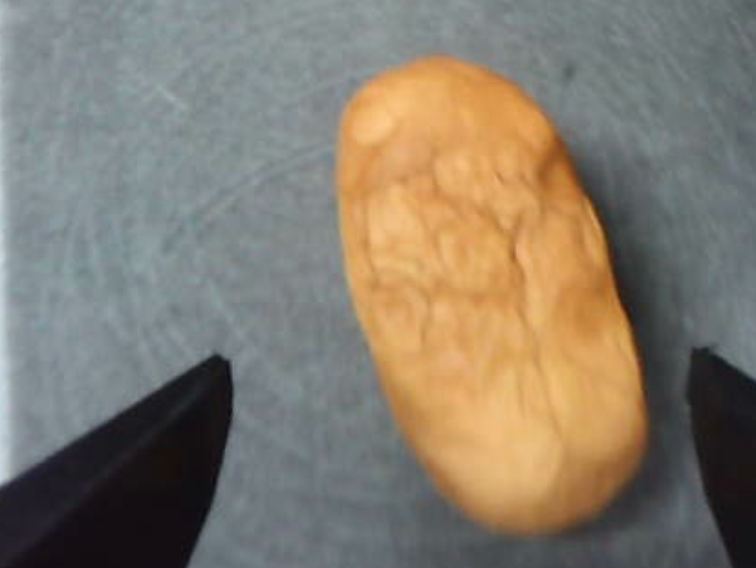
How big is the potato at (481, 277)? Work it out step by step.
True size ≈ 9.3 cm
Edges: (410, 62), (565, 528)
Size in pixels = sqrt((565 - 410)^2 + (528 - 62)^2) = 491 px
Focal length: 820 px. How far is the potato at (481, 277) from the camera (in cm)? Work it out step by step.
Depth = focal length * true size / size in pixels = 820 * 9.3 / 491 = 15.5 cm
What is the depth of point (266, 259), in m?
0.199
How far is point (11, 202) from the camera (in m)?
0.203
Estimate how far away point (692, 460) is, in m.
0.185
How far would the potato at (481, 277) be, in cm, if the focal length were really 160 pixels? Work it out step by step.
Depth = focal length * true size / size in pixels = 160 * 9.3 / 491 = 3.0 cm
